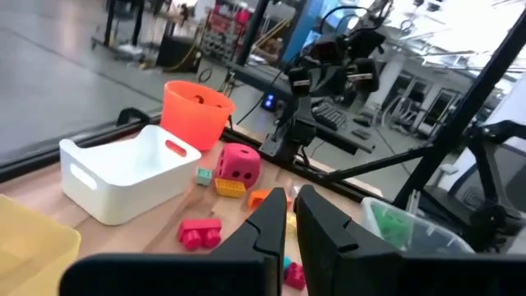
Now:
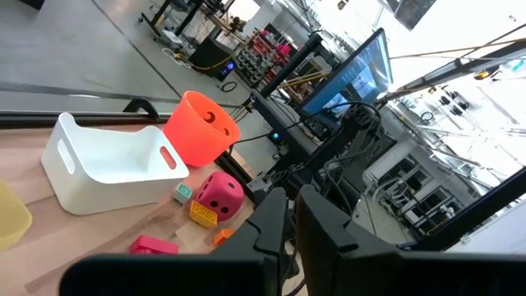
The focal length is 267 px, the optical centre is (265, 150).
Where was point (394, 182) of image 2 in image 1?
[397, 103]
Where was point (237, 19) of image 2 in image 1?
[184, 6]
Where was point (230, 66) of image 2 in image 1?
[198, 55]
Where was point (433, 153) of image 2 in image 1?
[424, 59]
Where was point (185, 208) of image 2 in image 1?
[211, 187]
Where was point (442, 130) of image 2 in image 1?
[425, 33]
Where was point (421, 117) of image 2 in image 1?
[400, 28]
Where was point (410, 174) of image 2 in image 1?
[410, 89]
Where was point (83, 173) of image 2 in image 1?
[105, 184]
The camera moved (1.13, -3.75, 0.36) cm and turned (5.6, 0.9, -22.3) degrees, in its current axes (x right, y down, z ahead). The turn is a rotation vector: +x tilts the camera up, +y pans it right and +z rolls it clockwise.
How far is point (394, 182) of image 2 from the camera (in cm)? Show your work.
Match in image 1: (397, 103)
Lens distortion: small
Without the rotation = (397, 103) rotated by (-5.6, -0.9, 22.3) degrees = (394, 181)
Shift in y = 181 - 182 = -1 px, too small to triangulate
Estimated depth: about 475.7 cm
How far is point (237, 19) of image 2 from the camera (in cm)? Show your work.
Match in image 1: (184, 6)
Lens distortion: small
Without the rotation = (184, 6) rotated by (-5.6, -0.9, 22.3) degrees = (237, 18)
Shift in y = 18 - 19 = -1 px, too small to triangulate
Estimated depth: about 469.7 cm
